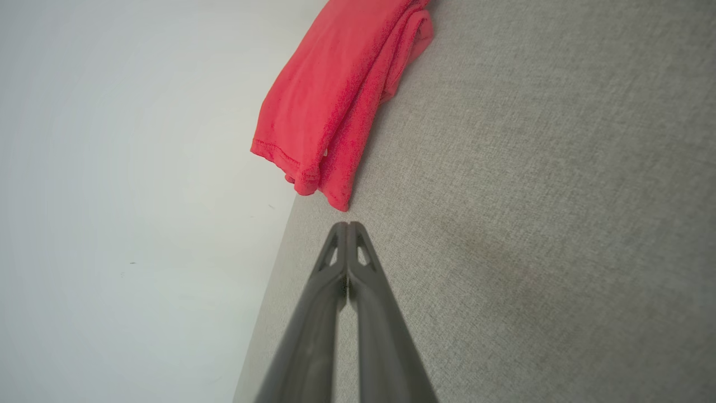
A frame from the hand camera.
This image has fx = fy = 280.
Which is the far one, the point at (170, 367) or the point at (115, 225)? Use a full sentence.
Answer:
Of the point at (170, 367) and the point at (115, 225), the one farther from the camera is the point at (170, 367).
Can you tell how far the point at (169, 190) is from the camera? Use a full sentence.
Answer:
The range from the camera to the point at (169, 190) is 50.0 cm.
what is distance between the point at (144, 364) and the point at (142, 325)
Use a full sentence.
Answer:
Between the point at (144, 364) and the point at (142, 325), the distance is 12.2 cm.
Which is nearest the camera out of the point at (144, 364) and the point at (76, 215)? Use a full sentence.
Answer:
Comparing the point at (144, 364) and the point at (76, 215), the smaller distance from the camera belongs to the point at (76, 215).
